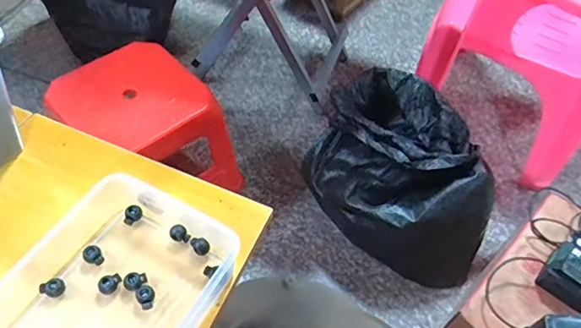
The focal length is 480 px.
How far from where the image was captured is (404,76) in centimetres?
105.2

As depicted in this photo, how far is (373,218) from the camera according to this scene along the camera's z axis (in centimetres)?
89.7

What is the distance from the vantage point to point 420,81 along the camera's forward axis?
1.03 metres

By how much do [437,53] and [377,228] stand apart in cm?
42.6

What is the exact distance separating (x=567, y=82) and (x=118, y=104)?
87.5cm

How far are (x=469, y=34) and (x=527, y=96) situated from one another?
466 millimetres

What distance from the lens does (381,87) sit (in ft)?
3.54

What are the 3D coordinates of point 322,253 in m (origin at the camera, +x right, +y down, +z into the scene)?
(0.066, 0.186, 1.006)

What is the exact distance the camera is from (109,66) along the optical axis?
0.92 meters

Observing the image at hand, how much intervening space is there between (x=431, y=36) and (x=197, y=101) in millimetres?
545

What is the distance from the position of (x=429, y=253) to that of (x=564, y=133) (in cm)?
54.6

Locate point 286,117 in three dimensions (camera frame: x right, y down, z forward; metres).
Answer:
(-0.010, -0.121, 1.237)

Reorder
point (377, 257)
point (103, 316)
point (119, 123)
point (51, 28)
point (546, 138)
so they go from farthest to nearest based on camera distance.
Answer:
point (51, 28)
point (546, 138)
point (377, 257)
point (119, 123)
point (103, 316)

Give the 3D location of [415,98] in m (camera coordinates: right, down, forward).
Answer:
(0.265, -0.139, 1.024)

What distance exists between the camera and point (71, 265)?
0.43 m

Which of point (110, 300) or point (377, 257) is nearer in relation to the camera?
point (110, 300)

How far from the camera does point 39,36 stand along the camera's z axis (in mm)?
1420

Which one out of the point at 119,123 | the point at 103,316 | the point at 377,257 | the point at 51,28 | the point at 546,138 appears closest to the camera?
the point at 103,316

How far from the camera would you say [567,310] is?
0.72 meters

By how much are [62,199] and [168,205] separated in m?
0.12

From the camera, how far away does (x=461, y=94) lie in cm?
131.2

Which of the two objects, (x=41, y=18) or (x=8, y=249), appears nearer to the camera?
(x=8, y=249)

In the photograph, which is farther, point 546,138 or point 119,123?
point 546,138
